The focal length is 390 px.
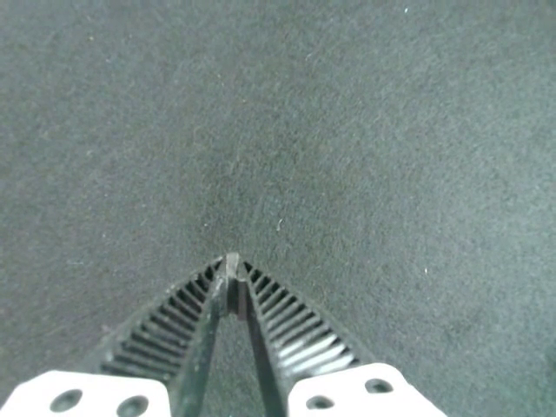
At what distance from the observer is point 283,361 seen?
84mm

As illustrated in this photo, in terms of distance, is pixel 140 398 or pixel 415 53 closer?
pixel 140 398

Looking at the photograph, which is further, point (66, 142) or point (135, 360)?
point (66, 142)

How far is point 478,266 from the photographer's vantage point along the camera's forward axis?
0.155 meters

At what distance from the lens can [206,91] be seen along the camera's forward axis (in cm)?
17.8

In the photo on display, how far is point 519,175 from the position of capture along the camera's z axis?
16.4 cm

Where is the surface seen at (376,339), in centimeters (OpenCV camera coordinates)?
(4.0, 5.1, 14.9)

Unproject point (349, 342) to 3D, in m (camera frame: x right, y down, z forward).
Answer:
(0.018, 0.031, 0.089)

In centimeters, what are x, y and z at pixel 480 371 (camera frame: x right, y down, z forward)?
(7.8, 6.2, 14.5)

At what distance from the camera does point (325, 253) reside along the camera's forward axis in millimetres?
157

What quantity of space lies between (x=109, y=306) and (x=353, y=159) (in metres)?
0.116

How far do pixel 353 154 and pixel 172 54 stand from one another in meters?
0.094

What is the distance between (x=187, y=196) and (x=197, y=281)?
61mm

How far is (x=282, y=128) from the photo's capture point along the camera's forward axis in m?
0.171

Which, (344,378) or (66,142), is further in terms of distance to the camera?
(66,142)

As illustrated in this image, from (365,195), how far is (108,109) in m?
0.119

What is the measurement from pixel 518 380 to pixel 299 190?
10.7 cm

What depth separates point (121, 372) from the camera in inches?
3.17

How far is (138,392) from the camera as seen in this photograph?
7.2cm

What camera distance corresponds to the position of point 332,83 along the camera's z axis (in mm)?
176

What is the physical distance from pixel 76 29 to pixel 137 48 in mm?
32
